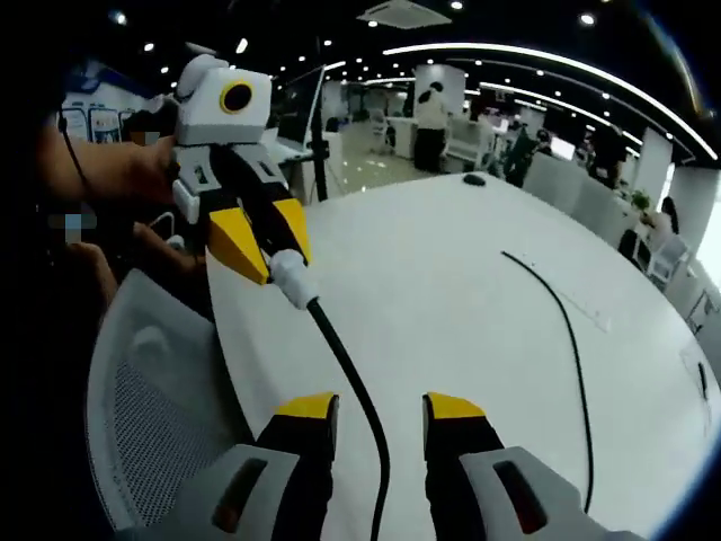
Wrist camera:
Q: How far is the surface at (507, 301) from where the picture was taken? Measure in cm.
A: around 37.1 cm
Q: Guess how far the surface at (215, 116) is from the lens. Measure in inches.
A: around 4.2 in
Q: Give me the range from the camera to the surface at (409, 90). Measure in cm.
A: around 424.5 cm
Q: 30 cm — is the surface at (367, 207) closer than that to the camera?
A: no
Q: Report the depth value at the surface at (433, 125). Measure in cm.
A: around 282.7 cm
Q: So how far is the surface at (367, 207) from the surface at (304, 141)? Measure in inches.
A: around 9.6 in
